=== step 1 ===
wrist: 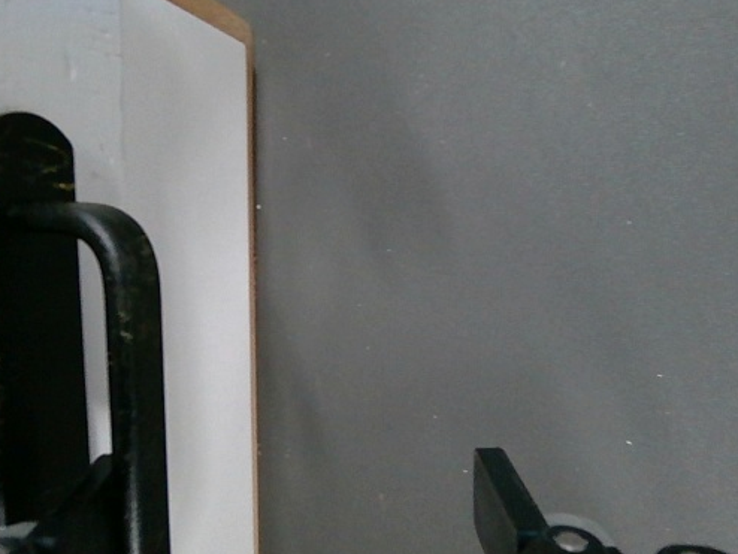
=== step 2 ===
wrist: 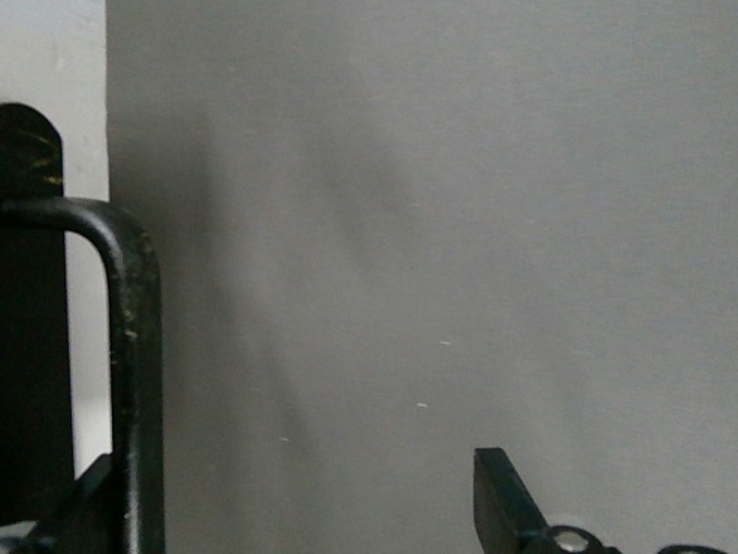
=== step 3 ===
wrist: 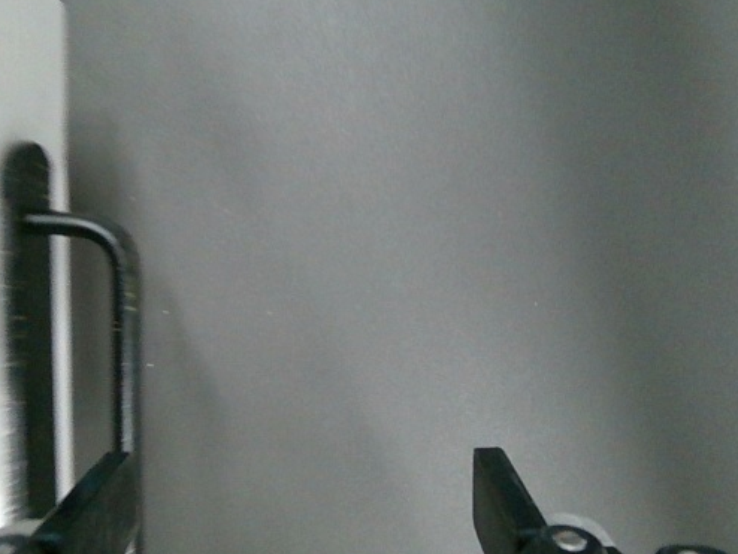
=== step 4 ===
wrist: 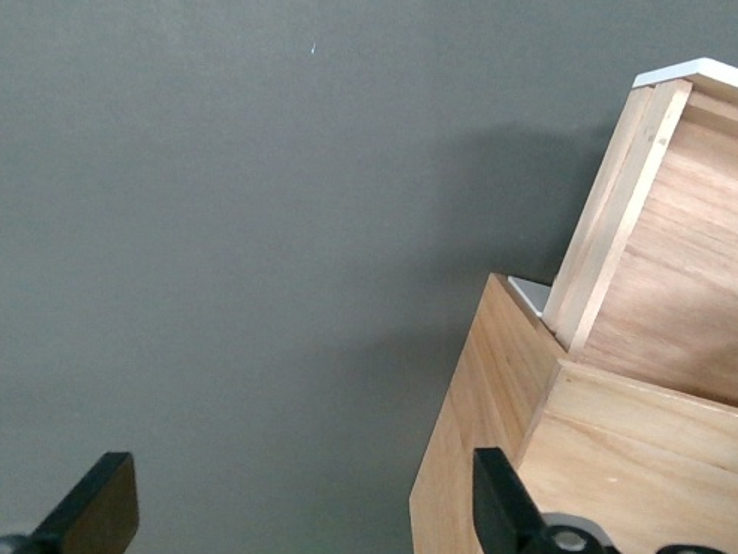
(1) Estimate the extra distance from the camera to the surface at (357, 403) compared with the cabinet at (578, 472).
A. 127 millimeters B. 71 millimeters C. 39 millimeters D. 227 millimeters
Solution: D. 227 millimeters
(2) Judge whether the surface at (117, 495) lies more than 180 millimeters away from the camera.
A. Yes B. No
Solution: B. No
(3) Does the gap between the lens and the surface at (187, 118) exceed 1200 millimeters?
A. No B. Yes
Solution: A. No
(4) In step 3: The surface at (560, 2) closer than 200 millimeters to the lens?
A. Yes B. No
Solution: B. No
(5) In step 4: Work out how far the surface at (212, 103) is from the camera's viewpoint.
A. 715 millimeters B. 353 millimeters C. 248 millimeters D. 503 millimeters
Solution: D. 503 millimeters
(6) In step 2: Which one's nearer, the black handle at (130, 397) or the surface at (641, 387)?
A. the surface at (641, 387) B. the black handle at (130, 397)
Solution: B. the black handle at (130, 397)
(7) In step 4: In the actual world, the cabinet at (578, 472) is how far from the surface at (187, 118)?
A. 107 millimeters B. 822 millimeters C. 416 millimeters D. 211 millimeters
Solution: C. 416 millimeters
